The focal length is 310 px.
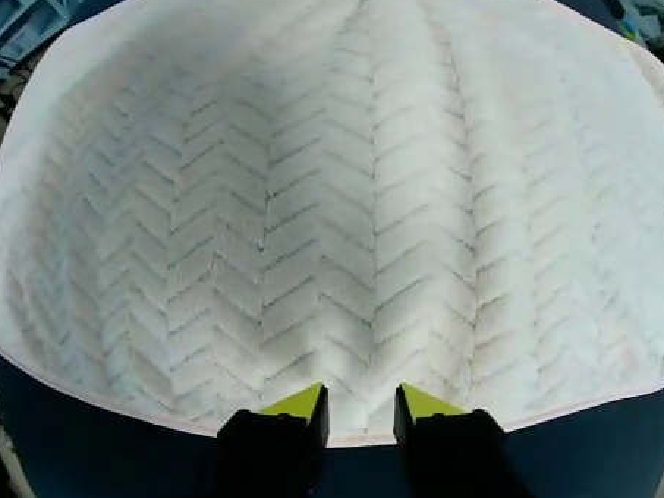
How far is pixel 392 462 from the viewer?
4.90 inches

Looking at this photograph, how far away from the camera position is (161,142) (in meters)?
0.157

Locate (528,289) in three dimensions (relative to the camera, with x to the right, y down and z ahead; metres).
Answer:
(0.098, 0.018, 0.131)

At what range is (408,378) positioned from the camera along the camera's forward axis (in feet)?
0.419

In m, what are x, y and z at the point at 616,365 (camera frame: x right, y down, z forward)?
(0.177, 0.069, 0.121)

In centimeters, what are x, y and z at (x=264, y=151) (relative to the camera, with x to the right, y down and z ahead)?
(-3.5, -5.1, 15.2)

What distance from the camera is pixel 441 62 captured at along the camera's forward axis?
0.153 meters

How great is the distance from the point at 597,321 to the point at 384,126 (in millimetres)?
165

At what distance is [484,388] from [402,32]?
0.703ft

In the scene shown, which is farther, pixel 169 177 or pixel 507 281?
pixel 169 177

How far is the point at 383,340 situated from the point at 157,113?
0.189 meters

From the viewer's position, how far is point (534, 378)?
124 millimetres

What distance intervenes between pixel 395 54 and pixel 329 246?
12.4 cm

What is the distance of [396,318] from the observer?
13.3 centimetres

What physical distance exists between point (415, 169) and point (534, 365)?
11.8 cm

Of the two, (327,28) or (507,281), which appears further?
(327,28)

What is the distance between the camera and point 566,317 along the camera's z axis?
0.128 meters

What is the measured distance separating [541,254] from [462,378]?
0.077 meters

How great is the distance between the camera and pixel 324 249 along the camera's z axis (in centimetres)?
14.2

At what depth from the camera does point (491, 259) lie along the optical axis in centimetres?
13.4

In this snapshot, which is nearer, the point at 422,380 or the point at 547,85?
the point at 422,380
